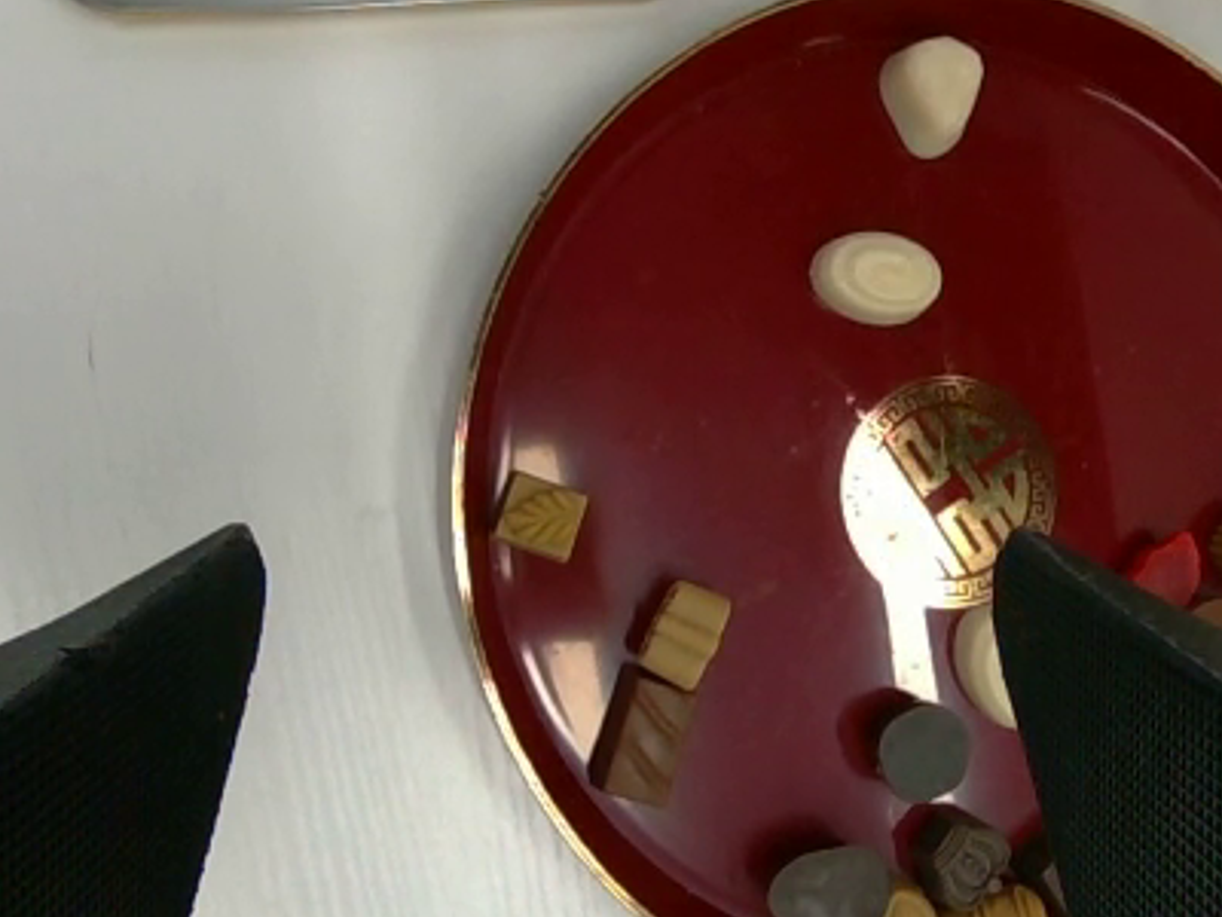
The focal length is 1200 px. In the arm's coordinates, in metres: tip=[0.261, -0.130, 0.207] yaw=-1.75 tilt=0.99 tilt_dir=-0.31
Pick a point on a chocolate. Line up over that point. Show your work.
Chocolate: pixel (633, 762)
Spot straight below the gripper: (498, 551)
Offset right in the picture ≈ 0.036 m
Offset up in the picture ≈ -0.057 m
Picture right, in the arm's axes = (cos(yaw), sin(yaw)) = (cos(-1.75), sin(-1.75)) = (-0.178, -0.984)
Picture up, in the arm's axes = (-sin(yaw), cos(yaw)) = (0.984, -0.178)
Move = offset right · picture right + offset up · picture up = 0.036 · (-0.178, -0.984) + (-0.057) · (0.984, -0.178) = (-0.062, -0.025) m
New position = tip + move = (0.261, -0.130) + (-0.062, -0.025) = (0.199, -0.155) m
Distance to move = √((-0.062)² + (-0.025)²) = 0.067 m
Lined up already (within 0.02 m)? 0.067 ≥ 0.02, so no
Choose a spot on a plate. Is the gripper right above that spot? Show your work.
Plate: pixel (1156, 340)
Spot straight below the gripper: (498, 551)
Offset right in the picture ≈ 0.208 m
Offset up in the picture ≈ 0.066 m
Picture right, in the arm's axes = (cos(yaw), sin(yaw)) = (cos(-1.75), sin(-1.75)) = (-0.178, -0.984)
Picture up, in the arm's axes = (-sin(yaw), cos(yaw)) = (0.984, -0.178)
Move = offset right · picture right + offset up · picture up = 0.208 · (-0.178, -0.984) + 0.066 · (0.984, -0.178) = (0.028, -0.216) m
New position = tip + move = (0.261, -0.130) + (0.028, -0.216) = (0.289, -0.346) m
Distance to move = √(0.028² + (-0.216)²) = 0.218 m
Lined up (within 0.02 m)? 0.218 ≥ 0.02, so no
